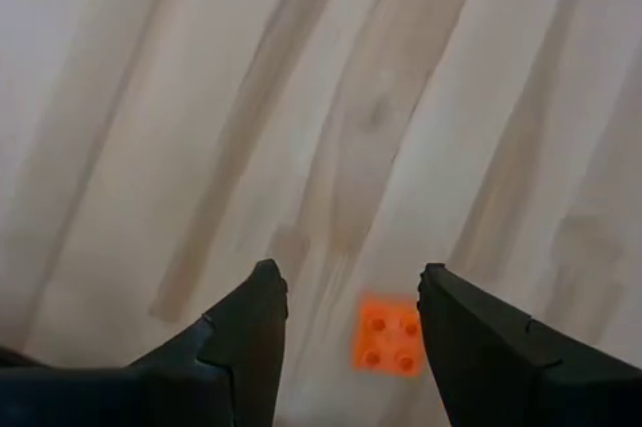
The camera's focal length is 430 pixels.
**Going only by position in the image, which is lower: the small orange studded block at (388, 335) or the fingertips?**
the small orange studded block at (388, 335)

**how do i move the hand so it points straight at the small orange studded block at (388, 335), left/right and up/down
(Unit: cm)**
2.4 right, 7.0 down

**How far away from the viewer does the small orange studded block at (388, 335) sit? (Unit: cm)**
20.1

